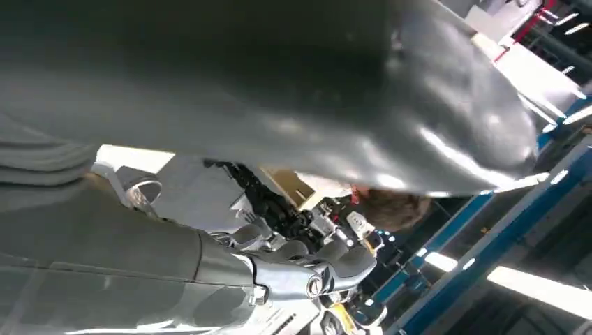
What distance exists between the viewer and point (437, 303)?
126.38 inches

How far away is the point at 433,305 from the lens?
10.530 ft
